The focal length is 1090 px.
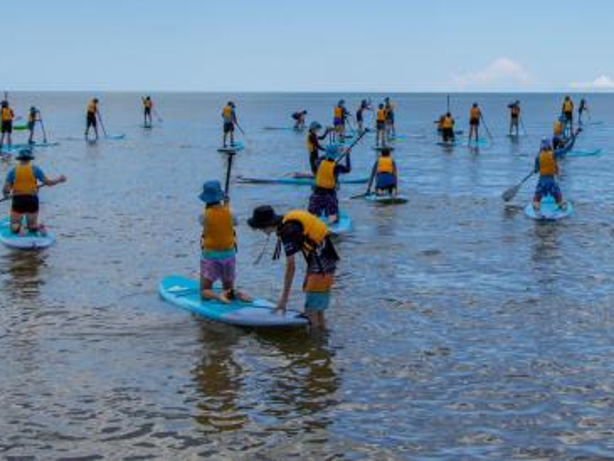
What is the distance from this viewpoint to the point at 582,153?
41375mm

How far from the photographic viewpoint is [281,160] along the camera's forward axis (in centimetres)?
4109

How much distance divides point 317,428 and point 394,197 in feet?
54.1

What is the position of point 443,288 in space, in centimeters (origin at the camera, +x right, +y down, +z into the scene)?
(186, 79, 1486)

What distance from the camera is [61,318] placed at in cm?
1310

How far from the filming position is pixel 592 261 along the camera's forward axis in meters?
17.1

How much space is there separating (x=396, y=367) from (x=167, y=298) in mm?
3784

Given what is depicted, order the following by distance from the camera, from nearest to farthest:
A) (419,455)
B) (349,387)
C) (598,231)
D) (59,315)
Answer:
(419,455)
(349,387)
(59,315)
(598,231)

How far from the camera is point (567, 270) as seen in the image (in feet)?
53.7

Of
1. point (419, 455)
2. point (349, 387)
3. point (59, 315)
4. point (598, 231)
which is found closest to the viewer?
point (419, 455)

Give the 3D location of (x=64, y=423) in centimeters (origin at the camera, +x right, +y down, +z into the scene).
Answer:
(-202, 161, 923)

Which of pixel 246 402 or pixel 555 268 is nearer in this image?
pixel 246 402

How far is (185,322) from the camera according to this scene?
41.8 feet

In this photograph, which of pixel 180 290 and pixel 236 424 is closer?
pixel 236 424

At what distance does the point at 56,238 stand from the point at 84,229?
4.33 feet

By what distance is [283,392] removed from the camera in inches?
392

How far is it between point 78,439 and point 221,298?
4043 mm

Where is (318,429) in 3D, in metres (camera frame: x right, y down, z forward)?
(0.10, 1.64, 9.00)

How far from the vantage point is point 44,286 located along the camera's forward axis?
15029mm

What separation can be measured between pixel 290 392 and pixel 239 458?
169 centimetres

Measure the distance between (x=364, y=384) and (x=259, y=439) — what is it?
5.89ft

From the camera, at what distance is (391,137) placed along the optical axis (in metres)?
55.1
